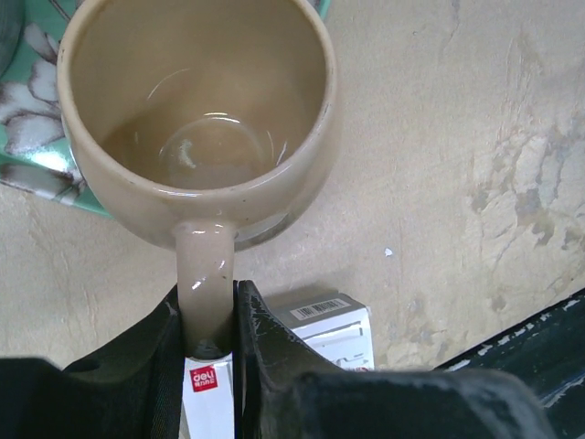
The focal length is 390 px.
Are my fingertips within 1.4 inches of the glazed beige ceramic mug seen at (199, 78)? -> no
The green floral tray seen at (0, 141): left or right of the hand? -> left
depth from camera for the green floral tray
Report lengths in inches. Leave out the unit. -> 7.3
